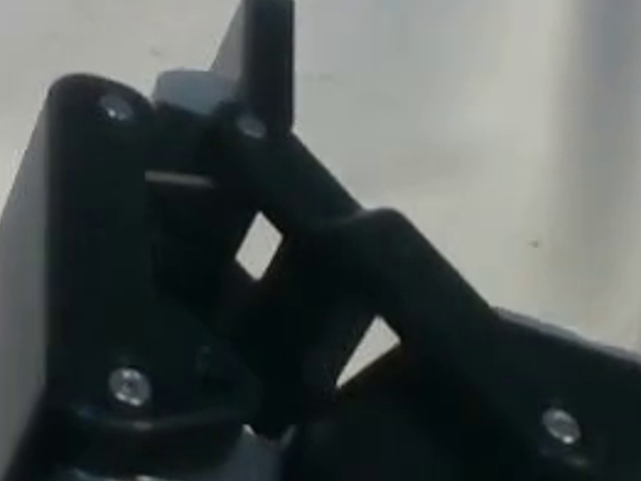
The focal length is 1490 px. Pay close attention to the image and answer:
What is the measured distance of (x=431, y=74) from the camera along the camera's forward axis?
661 mm

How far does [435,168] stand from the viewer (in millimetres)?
695

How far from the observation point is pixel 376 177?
0.686 meters

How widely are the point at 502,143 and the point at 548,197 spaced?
0.049 metres

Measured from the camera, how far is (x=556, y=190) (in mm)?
729

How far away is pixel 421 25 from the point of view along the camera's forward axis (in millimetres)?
643

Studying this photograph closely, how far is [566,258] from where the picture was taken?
0.761m

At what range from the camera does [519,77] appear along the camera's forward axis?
2.228 feet

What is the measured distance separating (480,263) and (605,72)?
115mm

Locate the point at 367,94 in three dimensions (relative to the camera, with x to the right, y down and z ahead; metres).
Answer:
(0.020, -0.064, 0.656)

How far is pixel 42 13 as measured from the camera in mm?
581

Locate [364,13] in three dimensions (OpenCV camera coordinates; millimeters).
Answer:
(18, -95, 631)

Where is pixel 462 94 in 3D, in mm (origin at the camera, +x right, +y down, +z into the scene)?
(64, -65, 674)

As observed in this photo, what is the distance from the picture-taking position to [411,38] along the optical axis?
64.5cm
